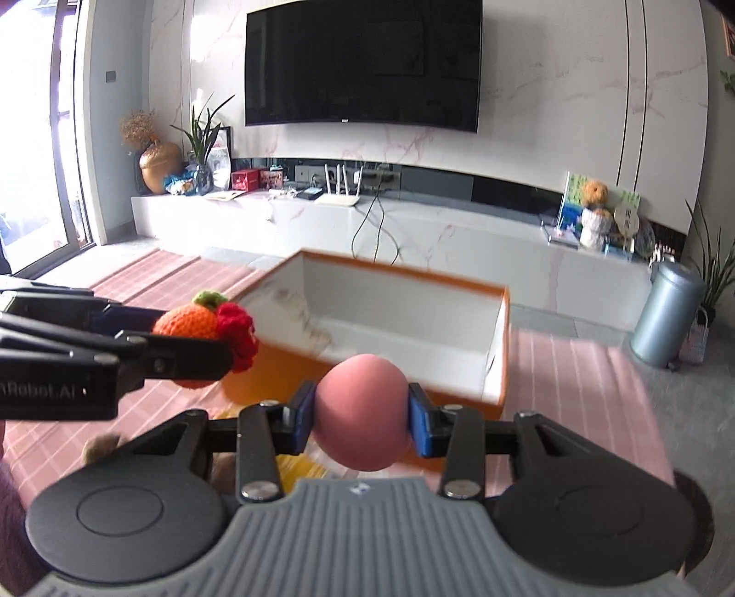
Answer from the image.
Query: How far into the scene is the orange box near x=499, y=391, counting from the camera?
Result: 26.3 centimetres
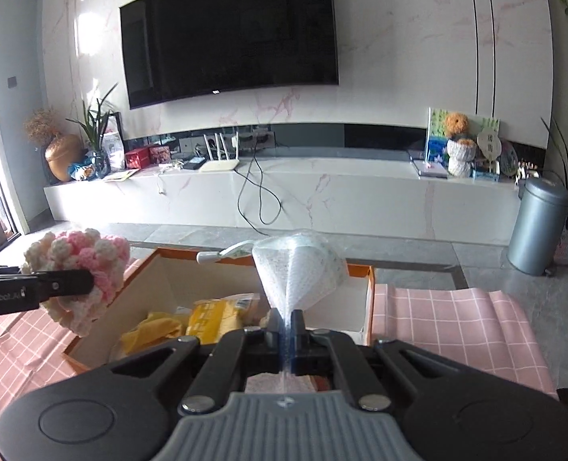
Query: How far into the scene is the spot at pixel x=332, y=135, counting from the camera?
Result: 146.8 centimetres
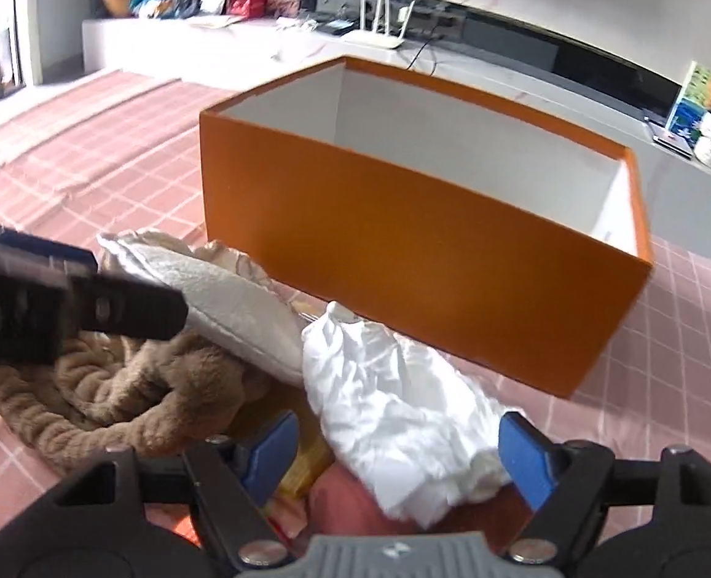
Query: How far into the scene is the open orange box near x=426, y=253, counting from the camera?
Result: 26.3 centimetres
